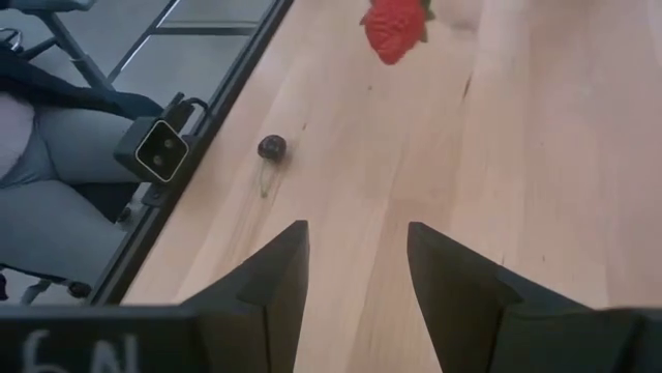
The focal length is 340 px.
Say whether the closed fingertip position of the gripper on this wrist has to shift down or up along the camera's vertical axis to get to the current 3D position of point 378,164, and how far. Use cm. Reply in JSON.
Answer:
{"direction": "up", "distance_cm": 3.7}

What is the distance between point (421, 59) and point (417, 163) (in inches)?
5.00

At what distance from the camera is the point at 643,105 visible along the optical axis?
0.258m

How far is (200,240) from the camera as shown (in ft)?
0.922

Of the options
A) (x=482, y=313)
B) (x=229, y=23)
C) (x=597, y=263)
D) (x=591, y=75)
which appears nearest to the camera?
(x=482, y=313)

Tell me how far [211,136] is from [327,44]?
168 mm

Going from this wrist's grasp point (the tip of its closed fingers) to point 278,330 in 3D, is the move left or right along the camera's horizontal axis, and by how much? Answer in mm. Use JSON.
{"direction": "left", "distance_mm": 20}

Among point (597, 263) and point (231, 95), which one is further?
point (231, 95)

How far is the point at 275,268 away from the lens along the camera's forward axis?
0.069m

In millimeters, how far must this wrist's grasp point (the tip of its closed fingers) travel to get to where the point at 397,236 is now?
145

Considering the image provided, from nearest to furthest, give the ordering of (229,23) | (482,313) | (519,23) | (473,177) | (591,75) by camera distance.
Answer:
(482,313) → (473,177) → (591,75) → (519,23) → (229,23)

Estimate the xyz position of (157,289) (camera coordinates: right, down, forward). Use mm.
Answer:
(-137, 83, 265)

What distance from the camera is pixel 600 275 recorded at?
205 mm

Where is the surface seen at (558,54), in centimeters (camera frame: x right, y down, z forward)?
(21.1, -12.0, 30.3)

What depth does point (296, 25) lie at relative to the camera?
416 millimetres

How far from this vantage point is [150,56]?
2.197 metres

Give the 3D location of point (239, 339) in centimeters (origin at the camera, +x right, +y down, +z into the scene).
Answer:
(-1.2, 2.0, 4.3)

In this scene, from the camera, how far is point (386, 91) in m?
0.324

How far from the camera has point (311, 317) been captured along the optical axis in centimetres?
22.9

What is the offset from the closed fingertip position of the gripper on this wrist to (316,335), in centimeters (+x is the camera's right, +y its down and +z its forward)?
(-1.9, 8.2, 11.4)

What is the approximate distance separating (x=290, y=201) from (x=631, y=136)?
268 millimetres

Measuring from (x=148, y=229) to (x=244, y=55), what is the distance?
0.235 meters

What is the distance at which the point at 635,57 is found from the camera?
283mm

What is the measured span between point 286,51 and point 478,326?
1.263 ft

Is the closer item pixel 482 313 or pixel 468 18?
pixel 482 313

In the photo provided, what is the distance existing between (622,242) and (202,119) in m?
0.364
